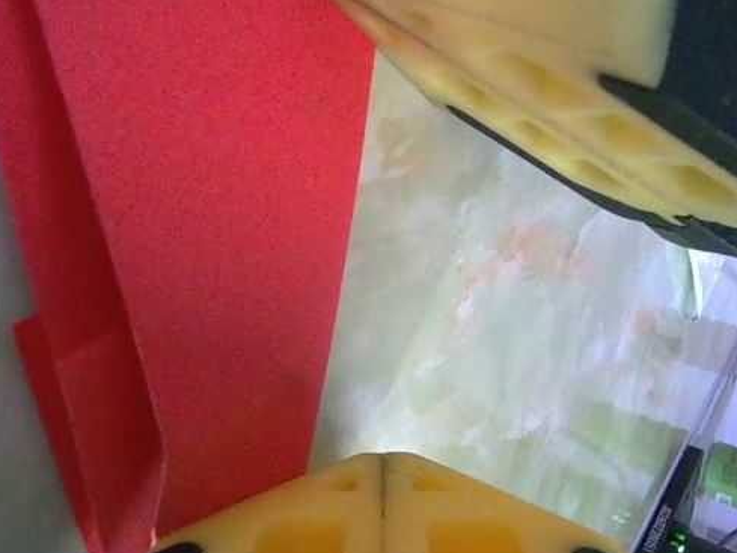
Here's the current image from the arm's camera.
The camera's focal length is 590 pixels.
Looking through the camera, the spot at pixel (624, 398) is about 242mm away.
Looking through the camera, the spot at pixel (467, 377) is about 126mm away.
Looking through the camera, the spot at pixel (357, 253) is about 89mm away.
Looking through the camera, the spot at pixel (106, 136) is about 55mm away.
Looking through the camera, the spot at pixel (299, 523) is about 71mm away.
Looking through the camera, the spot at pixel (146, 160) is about 59mm away.
